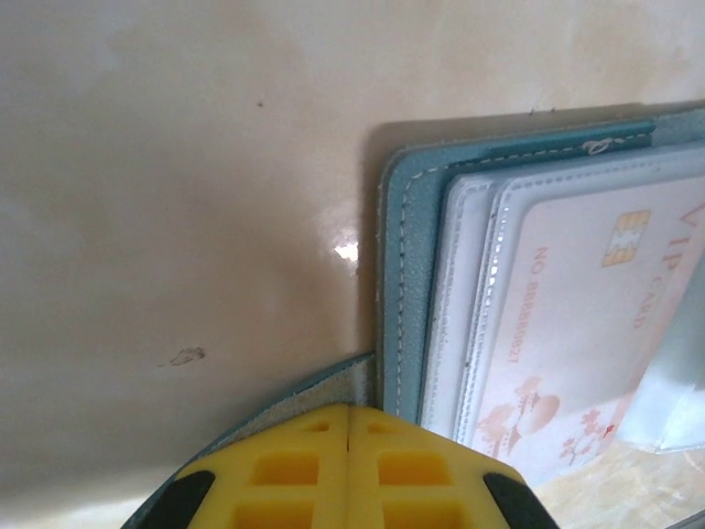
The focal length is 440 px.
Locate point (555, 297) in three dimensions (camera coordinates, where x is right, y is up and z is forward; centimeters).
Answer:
(4.1, -0.6, 8.4)

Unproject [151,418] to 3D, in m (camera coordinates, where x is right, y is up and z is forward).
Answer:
(-0.034, -0.026, 0.076)

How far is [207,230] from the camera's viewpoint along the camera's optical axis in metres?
0.06

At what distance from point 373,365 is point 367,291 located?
0.02 meters

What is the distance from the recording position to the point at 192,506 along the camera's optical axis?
2.23 inches

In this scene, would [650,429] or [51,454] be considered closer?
[51,454]

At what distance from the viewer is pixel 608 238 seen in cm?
8.2

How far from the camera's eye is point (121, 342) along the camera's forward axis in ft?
0.22

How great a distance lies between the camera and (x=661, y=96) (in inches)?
3.34

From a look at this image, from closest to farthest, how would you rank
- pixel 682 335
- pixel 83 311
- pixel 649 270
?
pixel 83 311
pixel 649 270
pixel 682 335

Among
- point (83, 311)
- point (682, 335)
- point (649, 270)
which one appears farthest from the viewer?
point (682, 335)

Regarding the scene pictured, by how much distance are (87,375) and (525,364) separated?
0.08m

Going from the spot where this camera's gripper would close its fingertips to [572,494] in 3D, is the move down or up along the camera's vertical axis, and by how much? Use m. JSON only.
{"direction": "down", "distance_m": 0.052}

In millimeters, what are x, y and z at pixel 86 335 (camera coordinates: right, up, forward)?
(-39, -10, 65)

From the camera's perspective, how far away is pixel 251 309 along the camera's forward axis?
0.07 meters

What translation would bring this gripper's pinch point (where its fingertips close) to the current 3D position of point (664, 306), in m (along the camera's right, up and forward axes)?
(0.074, 0.025, 0.007)

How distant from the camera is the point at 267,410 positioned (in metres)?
0.08

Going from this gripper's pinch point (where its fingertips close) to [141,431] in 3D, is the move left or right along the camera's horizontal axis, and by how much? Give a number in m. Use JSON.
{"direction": "left", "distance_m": 0.037}

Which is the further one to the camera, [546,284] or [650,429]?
[650,429]

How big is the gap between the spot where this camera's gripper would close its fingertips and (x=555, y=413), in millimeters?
53

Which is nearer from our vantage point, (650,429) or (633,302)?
(633,302)

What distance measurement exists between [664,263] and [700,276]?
2.1cm

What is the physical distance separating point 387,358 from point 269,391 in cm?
2.4

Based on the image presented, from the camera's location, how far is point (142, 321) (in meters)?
0.07

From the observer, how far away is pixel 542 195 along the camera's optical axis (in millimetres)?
71

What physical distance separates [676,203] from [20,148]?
10.9cm

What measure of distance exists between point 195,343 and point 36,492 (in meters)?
0.04
